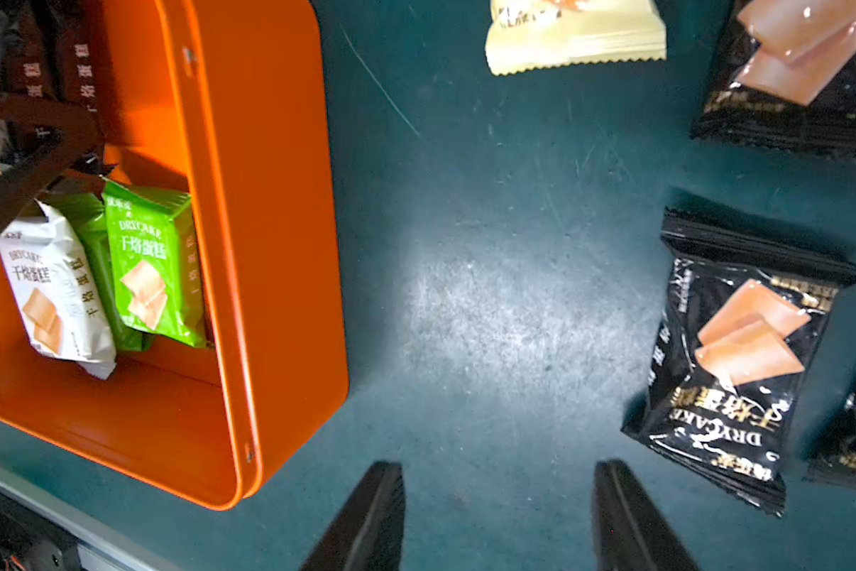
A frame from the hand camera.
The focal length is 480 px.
<question>How deep is the white packet at (x=47, y=285) relative to the fingertips, in the gripper's pointing direction, in inches? Leave out the unit.</question>
<answer>5.1</answer>
<question>Give me the side offset to the white packet at (x=47, y=285), measured from the fingertips. [inches] Leave out the unit. Use signs: + is left.</question>
<answer>+8.4</answer>
